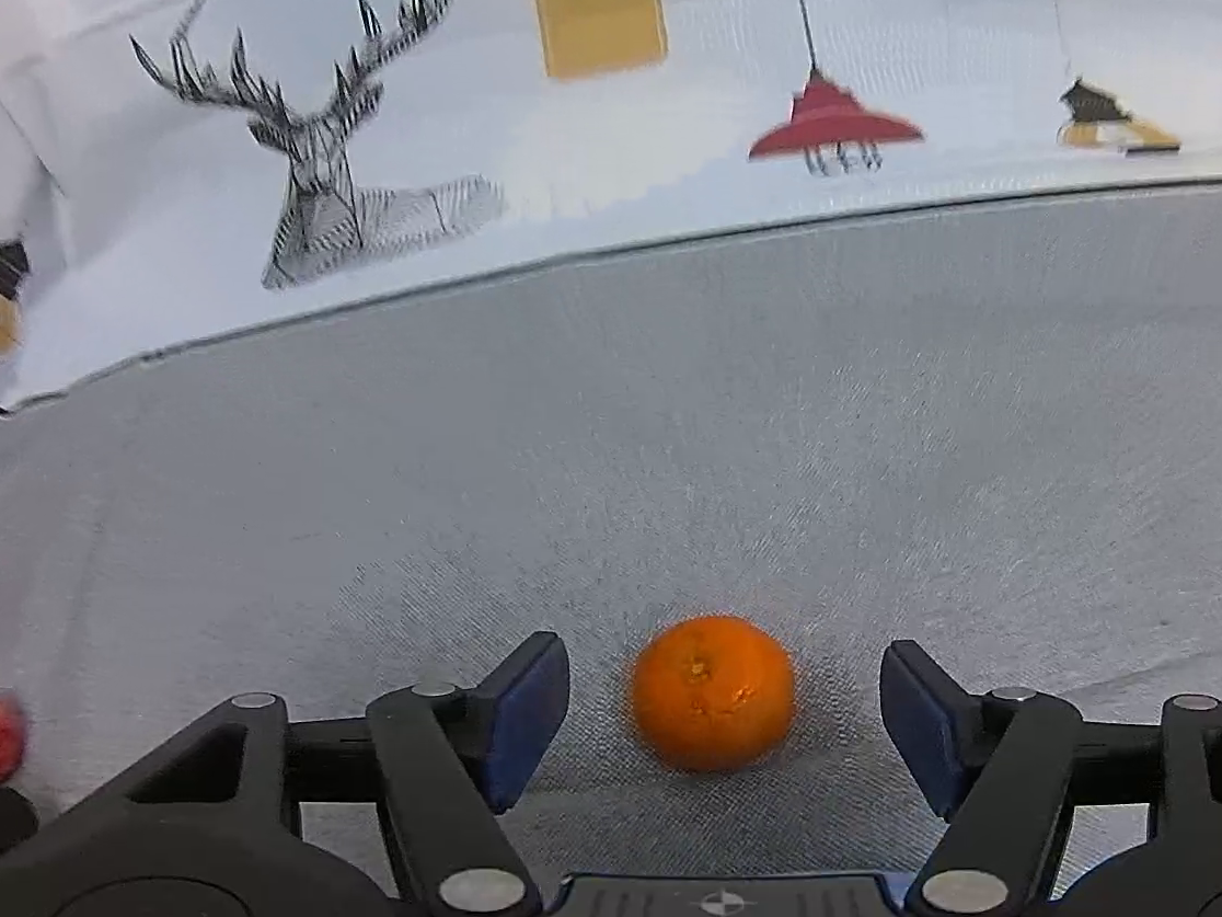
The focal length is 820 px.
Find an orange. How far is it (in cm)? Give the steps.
Pixel: (712, 687)
Edges: (632, 692), (793, 692)
Span in the image = 793 - 632 = 161 px
Real span ≈ 3.7 cm
Depth = focal length · real span / span in the image = 820 · 3.7 / 161 = 18.8 cm
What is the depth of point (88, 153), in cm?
32.9
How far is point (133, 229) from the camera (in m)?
0.36
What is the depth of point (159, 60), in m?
0.32
